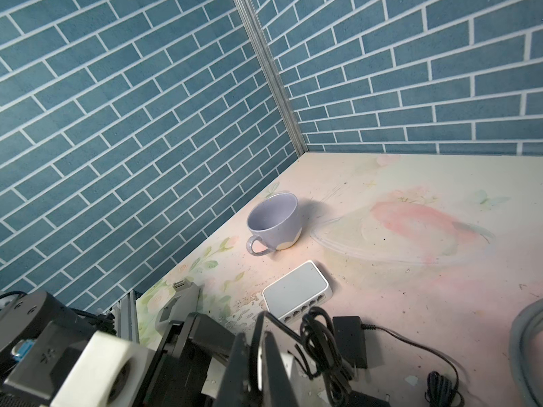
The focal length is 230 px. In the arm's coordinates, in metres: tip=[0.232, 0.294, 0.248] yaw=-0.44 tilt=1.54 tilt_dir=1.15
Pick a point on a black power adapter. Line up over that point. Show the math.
Black power adapter: pixel (349, 340)
Spot straight below the gripper: below the image
Gap right in the image ≈ 0.028 m
Gap up in the image ≈ 0.115 m
Image right, in the arm's axes = (cos(yaw), sin(yaw)) = (cos(-0.44), sin(-0.44)) = (0.905, -0.426)
Image up, in the arm's axes = (-sin(yaw), cos(yaw)) = (0.426, 0.905)
Move = gap right × image right + gap up × image up = 0.028 × (0.905, -0.426) + 0.115 × (0.426, 0.905) = (0.074, 0.092) m
Target = tip + move = (0.232, 0.294) + (0.074, 0.092) = (0.306, 0.386) m
Distance to move = √(0.074² + 0.092²) = 0.118 m
Lined up already (within 0.02 m)? 0.118 ≥ 0.02, so no
